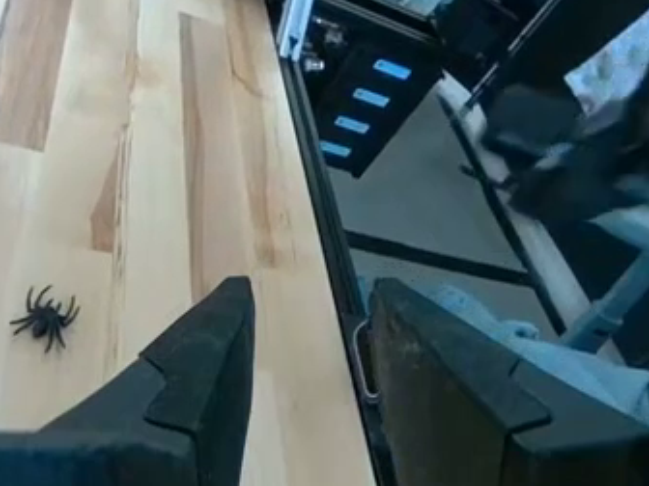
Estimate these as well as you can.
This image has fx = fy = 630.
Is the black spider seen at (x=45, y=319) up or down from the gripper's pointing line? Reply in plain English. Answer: For pointing at the black spider seen at (x=45, y=319), the required vertical shift in the gripper's frame is down.
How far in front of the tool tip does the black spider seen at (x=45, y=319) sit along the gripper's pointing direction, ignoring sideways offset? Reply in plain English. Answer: Along where the gripper points, the separation between its tips and the black spider seen at (x=45, y=319) is 16.1 centimetres.
